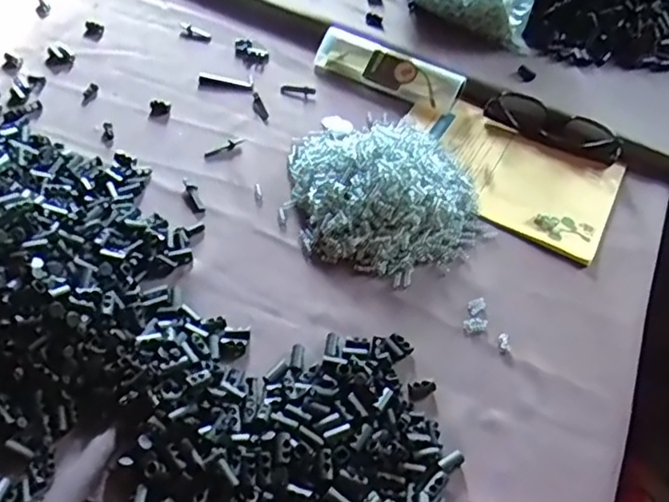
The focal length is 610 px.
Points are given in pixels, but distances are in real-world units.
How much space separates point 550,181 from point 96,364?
41.8cm

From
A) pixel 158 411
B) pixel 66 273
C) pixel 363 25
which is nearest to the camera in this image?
pixel 158 411

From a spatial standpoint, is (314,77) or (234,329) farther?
(314,77)

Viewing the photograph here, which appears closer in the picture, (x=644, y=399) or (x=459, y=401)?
(x=459, y=401)

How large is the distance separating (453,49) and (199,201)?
349 mm

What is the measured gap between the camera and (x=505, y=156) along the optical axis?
1.934 feet

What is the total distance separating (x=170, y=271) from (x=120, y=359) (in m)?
0.089

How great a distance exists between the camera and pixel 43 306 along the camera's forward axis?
39.0 cm

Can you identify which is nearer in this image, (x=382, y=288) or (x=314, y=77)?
(x=382, y=288)

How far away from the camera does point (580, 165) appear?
0.589 m

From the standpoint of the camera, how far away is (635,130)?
2.162 feet

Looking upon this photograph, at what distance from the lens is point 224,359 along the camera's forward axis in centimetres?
41.7

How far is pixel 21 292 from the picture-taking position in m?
0.392

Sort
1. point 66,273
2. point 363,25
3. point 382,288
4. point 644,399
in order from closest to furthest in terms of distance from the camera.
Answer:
point 66,273
point 382,288
point 363,25
point 644,399

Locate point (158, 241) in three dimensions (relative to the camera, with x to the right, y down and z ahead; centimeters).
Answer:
(-13.6, -0.8, 46.9)

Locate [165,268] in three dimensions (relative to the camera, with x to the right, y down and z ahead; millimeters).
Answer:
(-128, 14, 462)

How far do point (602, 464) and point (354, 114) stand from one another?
37.6 cm

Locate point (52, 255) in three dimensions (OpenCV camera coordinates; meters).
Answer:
(-0.193, 0.003, 0.417)

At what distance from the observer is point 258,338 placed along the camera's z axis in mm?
436

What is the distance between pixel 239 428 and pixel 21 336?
14.9cm

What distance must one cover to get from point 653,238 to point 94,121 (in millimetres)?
517

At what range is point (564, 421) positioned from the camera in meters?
0.419

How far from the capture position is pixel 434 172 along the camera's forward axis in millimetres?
517
